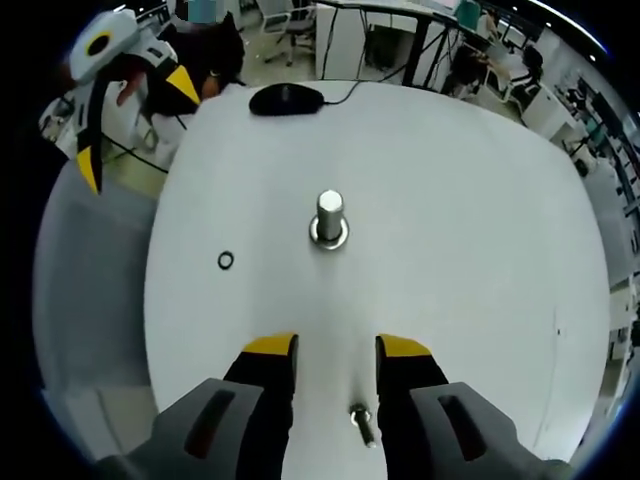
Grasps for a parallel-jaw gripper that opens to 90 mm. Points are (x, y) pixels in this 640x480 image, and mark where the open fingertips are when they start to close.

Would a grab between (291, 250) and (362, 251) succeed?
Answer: No

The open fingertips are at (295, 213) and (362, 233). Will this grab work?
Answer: Yes

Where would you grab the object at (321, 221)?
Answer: [[304, 220], [354, 223]]

